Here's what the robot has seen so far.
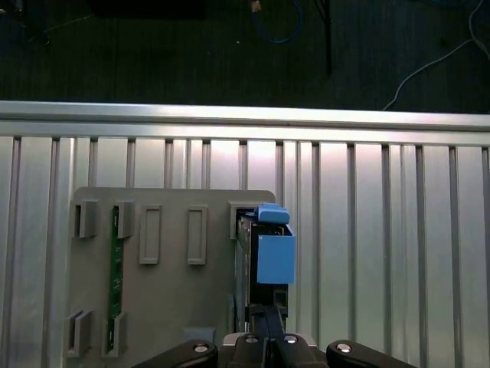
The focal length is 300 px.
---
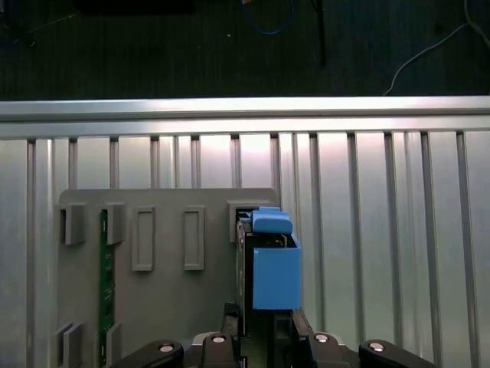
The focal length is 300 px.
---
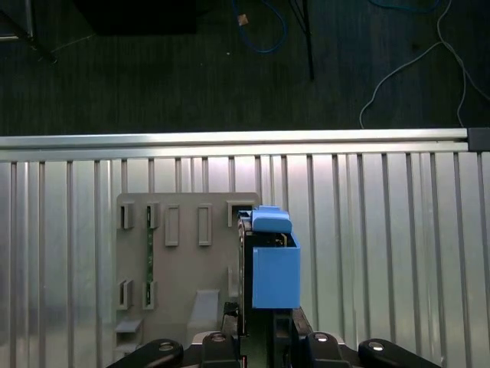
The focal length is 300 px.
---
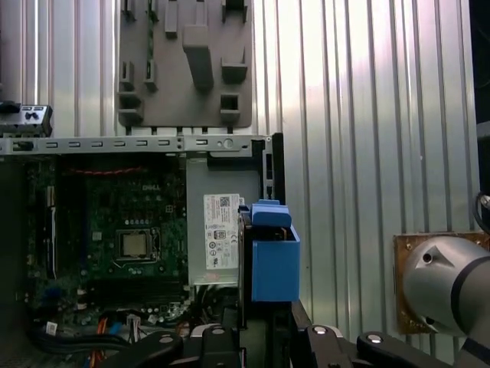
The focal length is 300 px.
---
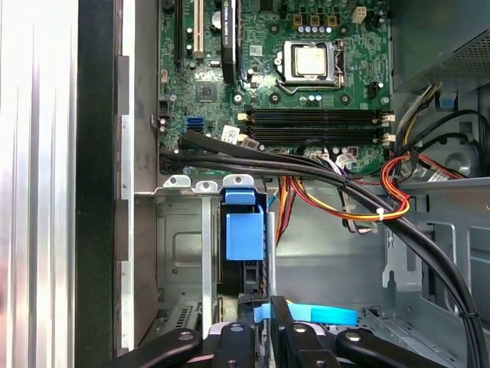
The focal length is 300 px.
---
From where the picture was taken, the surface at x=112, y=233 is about 14.9 centimetres away.
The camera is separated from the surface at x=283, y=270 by 32.6 centimetres.
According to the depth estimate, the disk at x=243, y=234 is 16.9 centimetres from the camera.
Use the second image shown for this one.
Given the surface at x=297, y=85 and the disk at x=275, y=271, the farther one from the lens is the surface at x=297, y=85.
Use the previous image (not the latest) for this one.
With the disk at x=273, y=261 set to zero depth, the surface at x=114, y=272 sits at 32.2 centimetres.
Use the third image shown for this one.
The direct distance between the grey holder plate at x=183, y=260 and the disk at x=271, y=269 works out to 33.7 centimetres.
